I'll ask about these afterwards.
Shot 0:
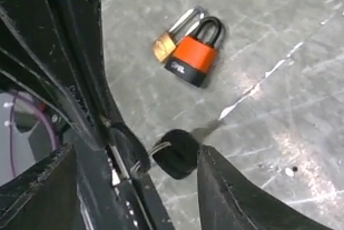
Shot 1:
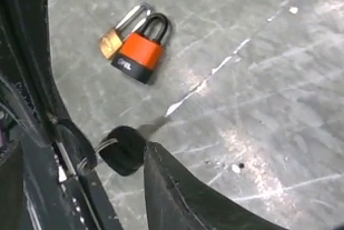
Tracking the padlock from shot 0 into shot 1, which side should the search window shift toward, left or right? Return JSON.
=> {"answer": "left"}
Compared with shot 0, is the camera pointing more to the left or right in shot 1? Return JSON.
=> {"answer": "right"}
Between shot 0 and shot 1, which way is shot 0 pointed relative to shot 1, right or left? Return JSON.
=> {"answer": "left"}
